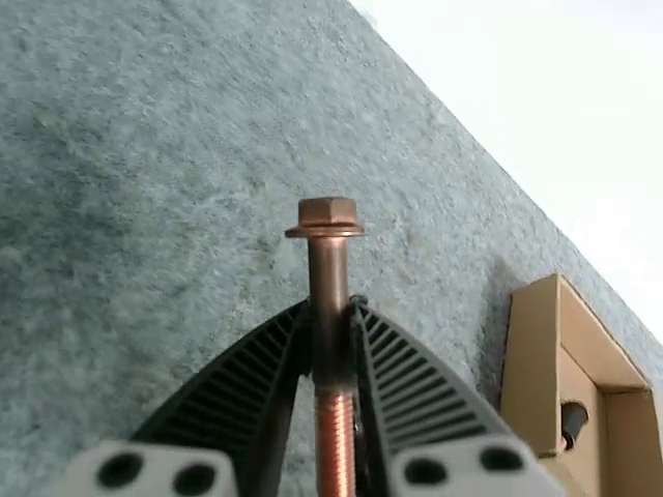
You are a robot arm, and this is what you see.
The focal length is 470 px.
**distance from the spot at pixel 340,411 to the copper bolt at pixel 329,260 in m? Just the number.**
0.037

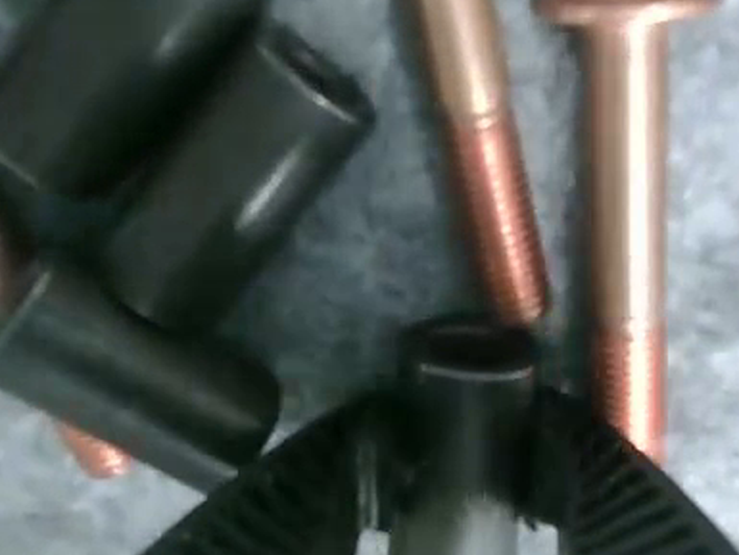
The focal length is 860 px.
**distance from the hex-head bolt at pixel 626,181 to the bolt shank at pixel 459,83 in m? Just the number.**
0.022

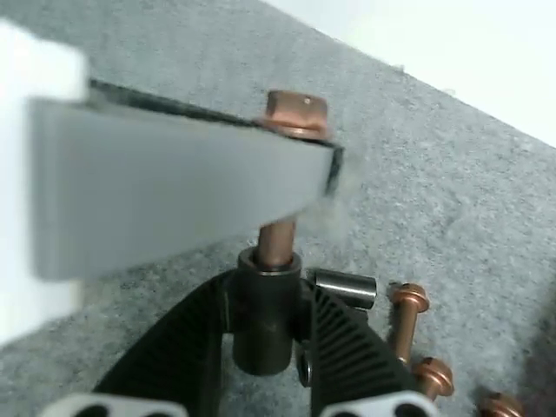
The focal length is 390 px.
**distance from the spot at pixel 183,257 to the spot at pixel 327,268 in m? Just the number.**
0.084

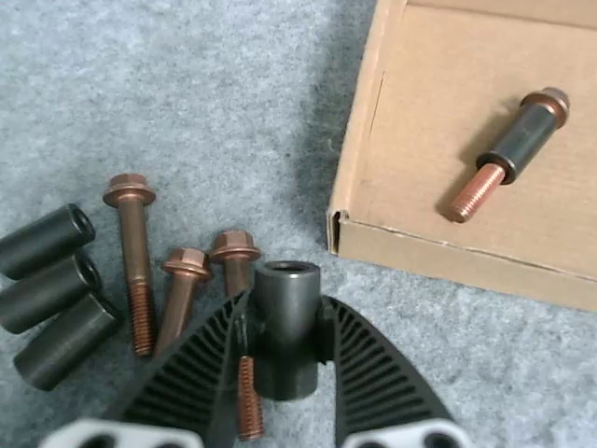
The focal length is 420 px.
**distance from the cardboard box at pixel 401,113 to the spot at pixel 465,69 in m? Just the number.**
0.043

